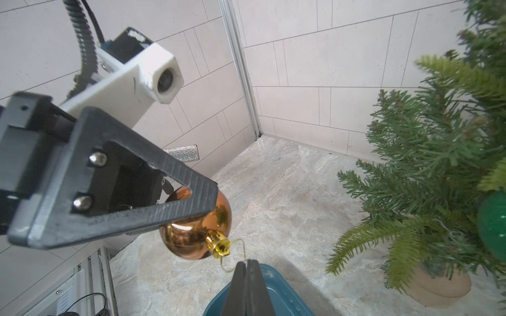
Operator: how far the copper-orange ornament seen at (x=192, y=237) from gripper fingers
(in centimetres) No need to be exact. Just the number.
Robot: 4
